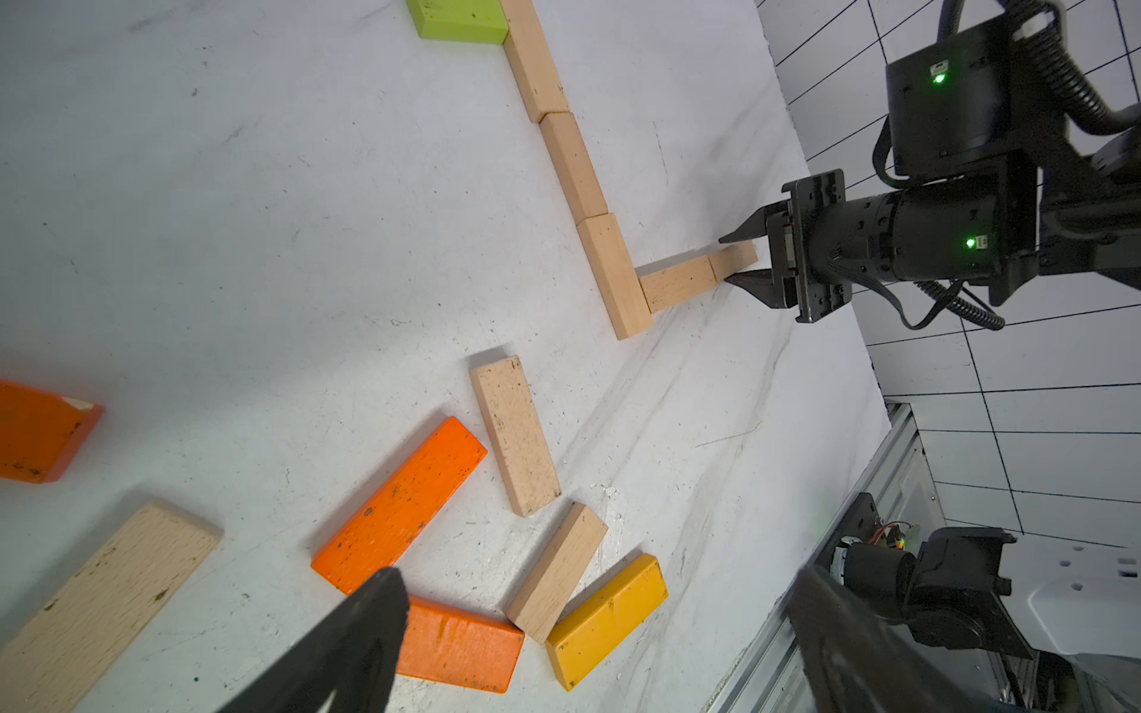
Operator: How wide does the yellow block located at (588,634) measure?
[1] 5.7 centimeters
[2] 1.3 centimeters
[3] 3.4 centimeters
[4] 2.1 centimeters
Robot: [3]
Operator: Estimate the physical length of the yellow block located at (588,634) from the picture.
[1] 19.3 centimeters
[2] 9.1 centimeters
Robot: [2]
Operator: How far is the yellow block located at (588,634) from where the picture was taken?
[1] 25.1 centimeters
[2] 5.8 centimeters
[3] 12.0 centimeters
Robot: [1]
